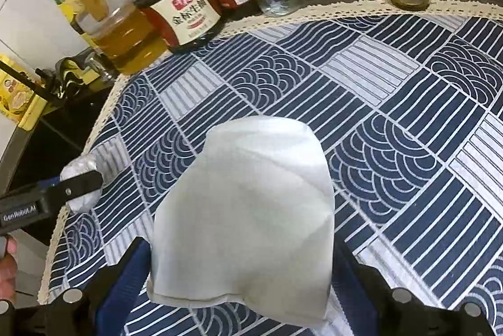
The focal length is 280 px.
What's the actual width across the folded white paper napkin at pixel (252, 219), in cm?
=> Around 6.8cm.
